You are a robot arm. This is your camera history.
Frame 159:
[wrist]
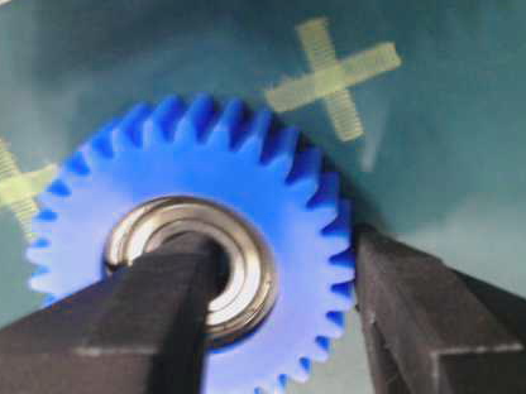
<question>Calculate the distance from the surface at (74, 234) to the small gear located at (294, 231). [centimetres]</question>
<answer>4.6 centimeters</answer>
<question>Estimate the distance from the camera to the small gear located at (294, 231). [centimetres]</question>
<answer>16.8 centimeters</answer>
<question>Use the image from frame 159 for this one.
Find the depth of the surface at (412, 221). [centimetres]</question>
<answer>16.9 centimeters</answer>
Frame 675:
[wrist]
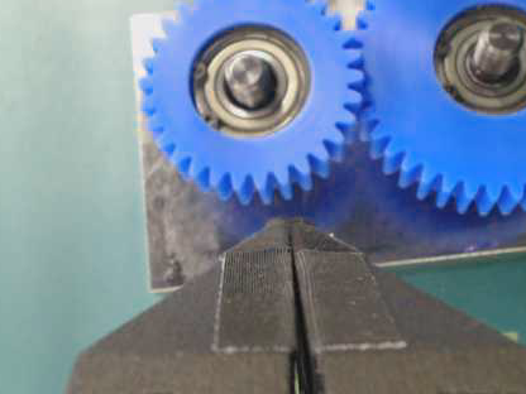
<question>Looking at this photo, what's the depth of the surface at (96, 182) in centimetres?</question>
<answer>30.5 centimeters</answer>
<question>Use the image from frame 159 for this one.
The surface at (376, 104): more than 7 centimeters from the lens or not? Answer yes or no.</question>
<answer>yes</answer>
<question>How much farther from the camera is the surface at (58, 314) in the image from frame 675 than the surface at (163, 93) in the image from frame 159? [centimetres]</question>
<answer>13.2 centimeters</answer>
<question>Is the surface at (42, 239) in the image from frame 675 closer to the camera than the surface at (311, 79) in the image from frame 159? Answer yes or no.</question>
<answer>no</answer>
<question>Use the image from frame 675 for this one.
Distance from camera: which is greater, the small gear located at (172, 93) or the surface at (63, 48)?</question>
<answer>the surface at (63, 48)</answer>
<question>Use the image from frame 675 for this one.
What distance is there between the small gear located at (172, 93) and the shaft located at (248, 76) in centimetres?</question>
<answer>2.3 centimeters</answer>
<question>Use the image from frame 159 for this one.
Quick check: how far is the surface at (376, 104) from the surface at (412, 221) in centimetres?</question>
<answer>2.6 centimeters</answer>
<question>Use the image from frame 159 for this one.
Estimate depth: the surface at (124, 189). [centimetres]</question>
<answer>16.8 centimeters</answer>
